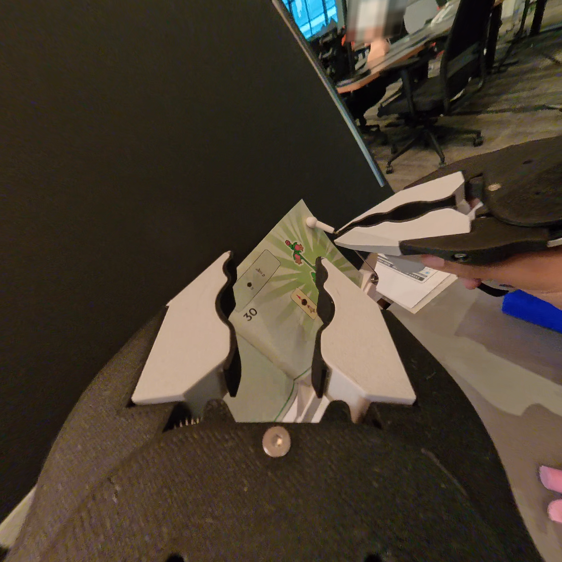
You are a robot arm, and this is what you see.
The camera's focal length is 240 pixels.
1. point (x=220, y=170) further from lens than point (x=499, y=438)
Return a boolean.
False
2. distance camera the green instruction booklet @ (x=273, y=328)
183 millimeters
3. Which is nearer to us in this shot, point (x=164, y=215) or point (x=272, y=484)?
Point (x=272, y=484)
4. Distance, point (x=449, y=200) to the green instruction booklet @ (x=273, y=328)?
158 millimeters
